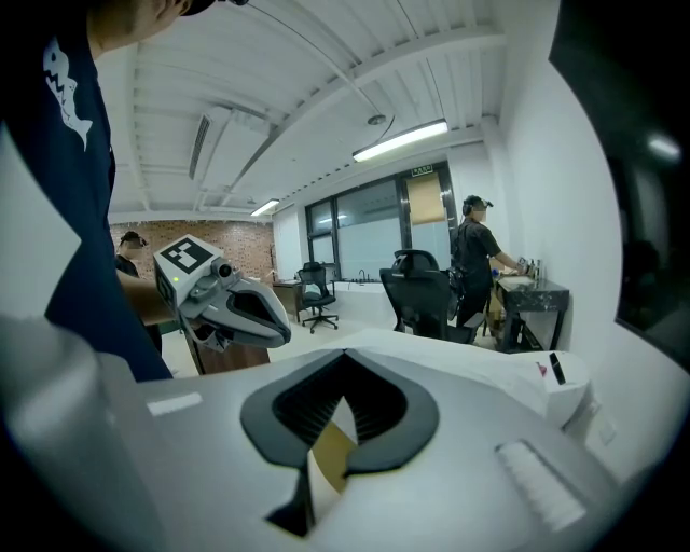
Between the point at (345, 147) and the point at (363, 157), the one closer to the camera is the point at (363, 157).
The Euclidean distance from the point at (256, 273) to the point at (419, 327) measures 463 cm.
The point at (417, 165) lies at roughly 243 cm from the camera.
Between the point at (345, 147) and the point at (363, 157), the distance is 68 cm.
